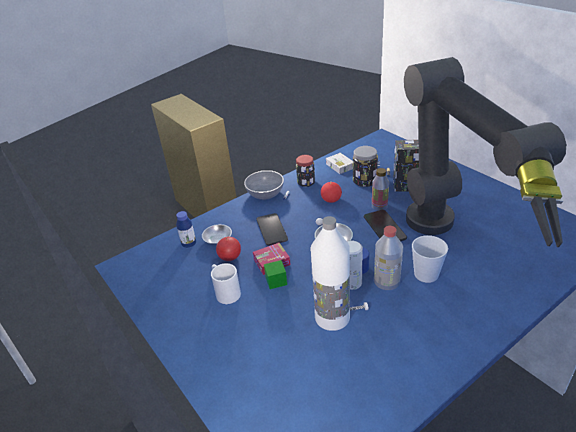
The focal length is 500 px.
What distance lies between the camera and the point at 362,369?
114.3cm

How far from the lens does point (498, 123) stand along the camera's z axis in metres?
1.209

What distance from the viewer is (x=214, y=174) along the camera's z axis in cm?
263.0

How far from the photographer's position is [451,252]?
143.1 centimetres

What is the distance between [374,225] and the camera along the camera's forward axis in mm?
1540

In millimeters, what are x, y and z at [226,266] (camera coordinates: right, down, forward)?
(-165, 136, 1343)

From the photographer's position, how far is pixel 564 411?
1.826 metres

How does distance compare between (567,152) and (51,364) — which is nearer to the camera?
(567,152)

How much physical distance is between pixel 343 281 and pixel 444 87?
0.568 metres

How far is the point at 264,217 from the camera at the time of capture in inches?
63.70

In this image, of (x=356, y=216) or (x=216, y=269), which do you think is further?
(x=356, y=216)

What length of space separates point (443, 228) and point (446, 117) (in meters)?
0.332

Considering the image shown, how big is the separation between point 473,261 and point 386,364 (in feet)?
1.432

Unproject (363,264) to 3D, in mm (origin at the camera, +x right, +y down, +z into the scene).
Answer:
(205, 133, 1367)

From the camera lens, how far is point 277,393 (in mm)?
1111

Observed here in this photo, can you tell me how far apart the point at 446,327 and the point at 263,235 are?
59.9 centimetres

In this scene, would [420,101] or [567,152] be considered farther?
[567,152]
